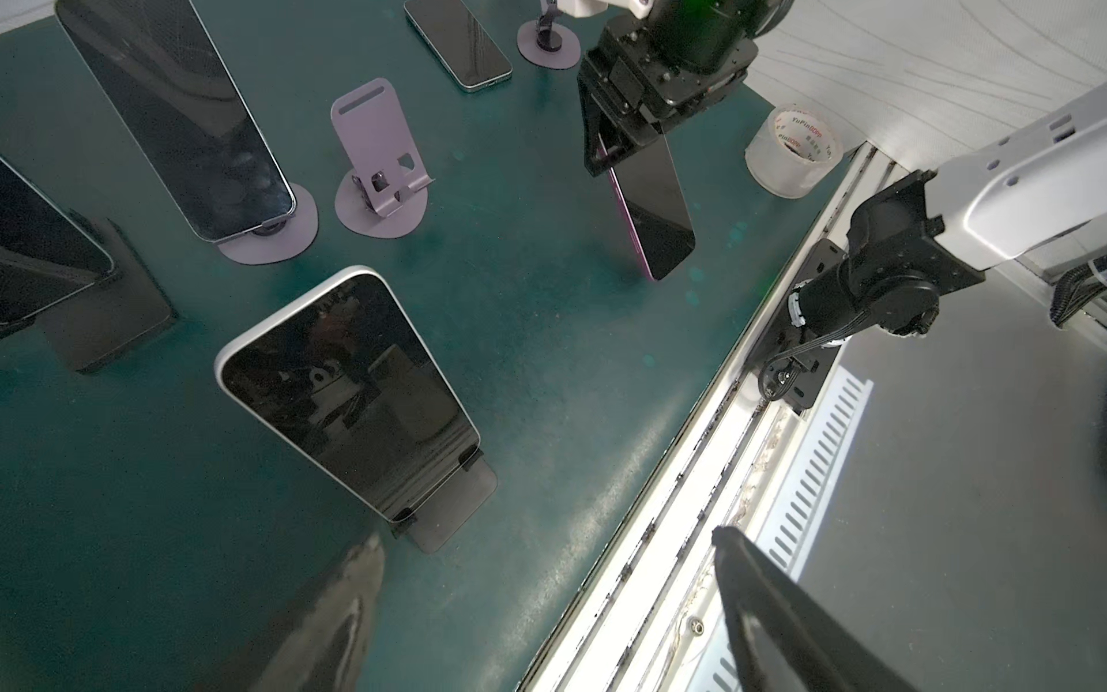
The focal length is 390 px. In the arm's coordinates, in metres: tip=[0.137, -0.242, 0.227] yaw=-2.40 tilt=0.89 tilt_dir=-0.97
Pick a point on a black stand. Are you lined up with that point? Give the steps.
Black stand: at (462, 515)
Where the gripper would land if it went straight down: (493, 527)
Offset right in the picture ≈ -0.024 m
Offset up in the picture ≈ 0.008 m
Picture right, in the arm's axes = (cos(yaw), sin(yaw)) = (cos(-2.40), sin(-2.40)) = (-0.737, -0.675)
Picture up, in the arm's axes = (-sin(yaw), cos(yaw)) = (0.675, -0.737)
Move = offset right × picture right + offset up × picture up = -0.024 × (-0.737, -0.675) + 0.008 × (0.675, -0.737) = (0.023, 0.010) m
Target = tip + move = (0.137, -0.242) + (0.023, 0.010) = (0.160, -0.232) m
Length of the move = √(0.023² + 0.010²) = 0.025 m
Lined up (within 0.02 m)? 0.025 ≥ 0.02, so no
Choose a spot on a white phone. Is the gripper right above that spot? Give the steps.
White phone: at (353, 395)
Where the gripper would land if it went straight down: (493, 527)
Offset right in the picture ≈ -0.075 m
Offset up in the picture ≈ 0.058 m
Picture right, in the arm's axes = (cos(yaw), sin(yaw)) = (cos(-2.40), sin(-2.40)) = (-0.737, -0.675)
Picture up, in the arm's axes = (-sin(yaw), cos(yaw)) = (0.675, -0.737)
Move = offset right × picture right + offset up × picture up = -0.075 × (-0.737, -0.675) + 0.058 × (0.675, -0.737) = (0.094, 0.008) m
Target = tip + move = (0.137, -0.242) + (0.094, 0.008) = (0.231, -0.234) m
Length of the move = √(0.094² + 0.008²) = 0.094 m
Lined up (within 0.02 m)? 0.094 ≥ 0.02, so no
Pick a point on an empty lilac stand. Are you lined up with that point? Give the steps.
Empty lilac stand: at (381, 168)
Where the gripper would land if it went straight down: (493, 527)
Offset right in the picture ≈ -0.106 m
Offset up in the picture ≈ 0.253 m
Picture right, in the arm's axes = (cos(yaw), sin(yaw)) = (cos(-2.40), sin(-2.40)) = (-0.737, -0.675)
Picture up, in the arm's axes = (-sin(yaw), cos(yaw)) = (0.675, -0.737)
Move = offset right × picture right + offset up × picture up = -0.106 × (-0.737, -0.675) + 0.253 × (0.675, -0.737) = (0.249, -0.115) m
Target = tip + move = (0.137, -0.242) + (0.249, -0.115) = (0.386, -0.357) m
Length of the move = √(0.249² + (-0.115)²) = 0.274 m
Lined up (within 0.02 m)? 0.274 ≥ 0.02, so no
